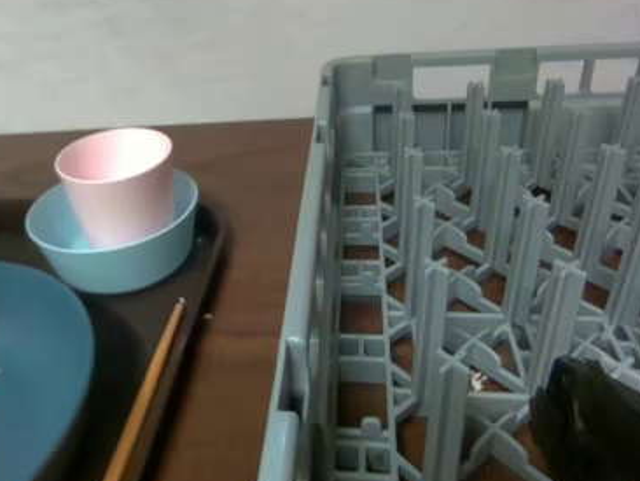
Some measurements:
If you stood in front of the camera, facing it, which way, right or left, would you turn your head to look straight at the pink cup?
Answer:
Right
Seen from the wrist camera, if the arm fetches the pink cup and brings it back to the gripper's starting point, is the trip back a move to the left?
Answer:
No
